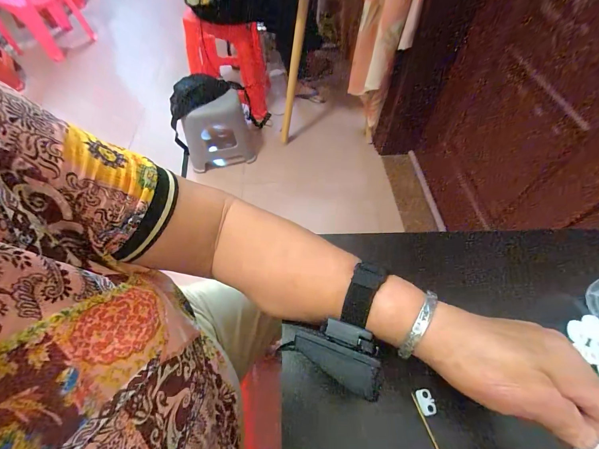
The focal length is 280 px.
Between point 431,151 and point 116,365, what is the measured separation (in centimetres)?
151.1

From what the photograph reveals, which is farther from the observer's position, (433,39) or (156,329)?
(433,39)

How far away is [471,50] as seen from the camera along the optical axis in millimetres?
979

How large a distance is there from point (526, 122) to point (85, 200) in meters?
1.50

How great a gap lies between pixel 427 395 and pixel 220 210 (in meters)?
0.24

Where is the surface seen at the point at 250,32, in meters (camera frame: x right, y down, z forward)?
(-0.247, -0.972, 1.435)

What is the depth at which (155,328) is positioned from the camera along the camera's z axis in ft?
0.69

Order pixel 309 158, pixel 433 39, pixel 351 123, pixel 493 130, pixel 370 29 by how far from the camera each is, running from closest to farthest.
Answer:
1. pixel 433 39
2. pixel 370 29
3. pixel 493 130
4. pixel 351 123
5. pixel 309 158

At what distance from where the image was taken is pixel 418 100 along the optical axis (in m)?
1.21

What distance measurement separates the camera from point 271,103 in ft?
5.52

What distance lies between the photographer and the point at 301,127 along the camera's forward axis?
1867mm

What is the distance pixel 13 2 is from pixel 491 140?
2830 millimetres

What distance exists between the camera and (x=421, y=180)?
58.32 inches

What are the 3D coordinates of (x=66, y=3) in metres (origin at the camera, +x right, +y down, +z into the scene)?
(-1.589, -1.507, 1.937)

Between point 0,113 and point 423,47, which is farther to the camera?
point 423,47

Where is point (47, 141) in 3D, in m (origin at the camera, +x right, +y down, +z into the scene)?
(-0.153, -0.050, 0.172)

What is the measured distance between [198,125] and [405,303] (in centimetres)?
137.5

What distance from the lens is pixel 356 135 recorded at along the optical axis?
1.53 m

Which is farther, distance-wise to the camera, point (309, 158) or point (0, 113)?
point (309, 158)

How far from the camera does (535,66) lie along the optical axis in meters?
1.02

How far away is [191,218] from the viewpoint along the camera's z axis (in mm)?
264

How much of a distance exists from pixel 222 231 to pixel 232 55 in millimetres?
1661

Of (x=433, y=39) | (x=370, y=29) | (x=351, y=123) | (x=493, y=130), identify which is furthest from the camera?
(x=351, y=123)
